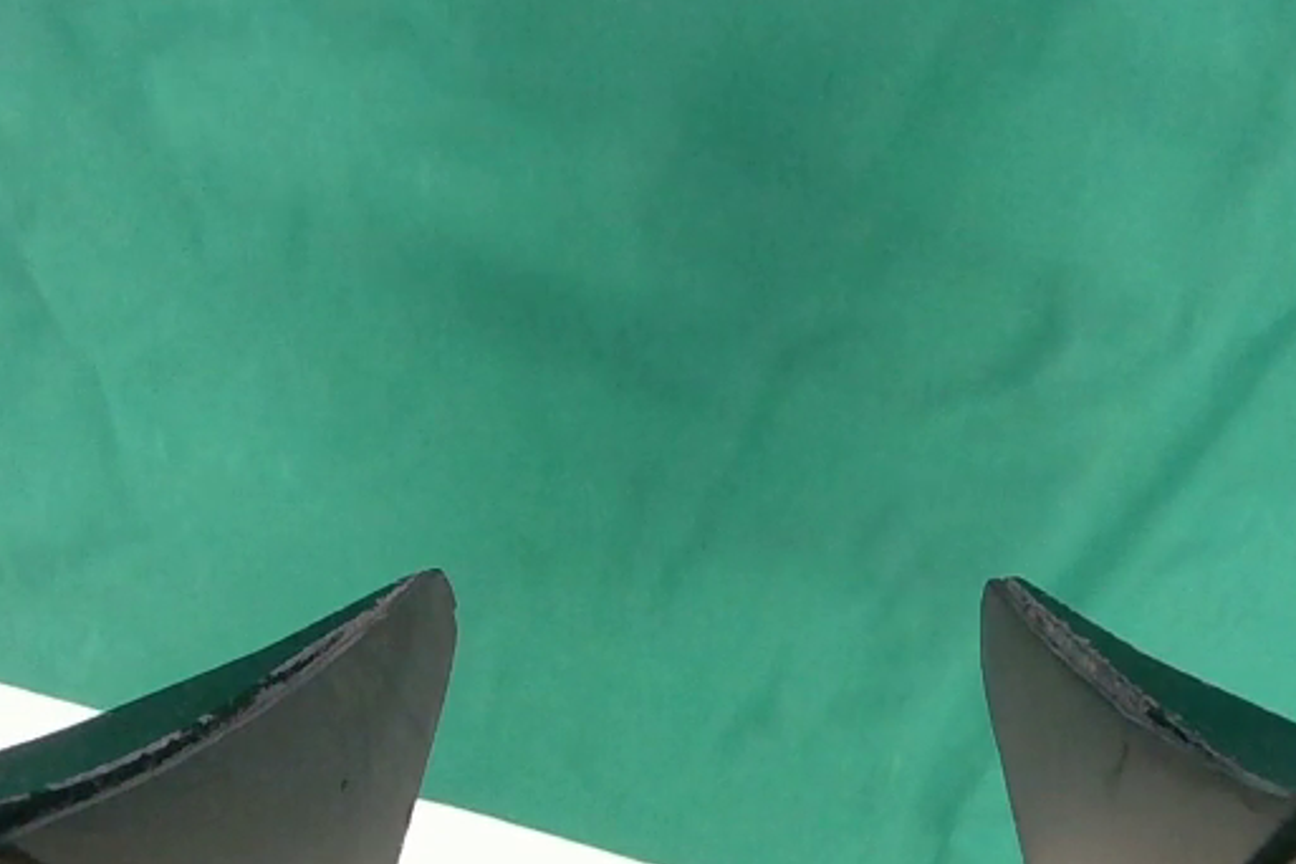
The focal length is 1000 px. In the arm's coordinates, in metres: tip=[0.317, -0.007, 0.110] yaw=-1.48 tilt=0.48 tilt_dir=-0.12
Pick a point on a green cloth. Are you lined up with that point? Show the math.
Green cloth: at (726, 261)
Going straight down, the gripper lands at: (695, 392)
Offset right in the picture ≈ 0.008 m
Offset up in the picture ≈ 0.031 m
Picture right, in the arm's axes = (cos(yaw), sin(yaw)) = (cos(-1.48), sin(-1.48)) = (0.091, -0.996)
Picture up, in the arm's axes = (-sin(yaw), cos(yaw)) = (0.996, 0.091)
Move = offset right × picture right + offset up × picture up = 0.008 × (0.091, -0.996) + 0.031 × (0.996, 0.091) = (0.032, -0.005) m
Target = tip + move = (0.317, -0.007) + (0.032, -0.005) = (0.349, -0.012) m
Length of the move = √(0.032² + (-0.005)²) = 0.032 m
Lined up (within 0.02 m)? 0.032 ≥ 0.02, so no
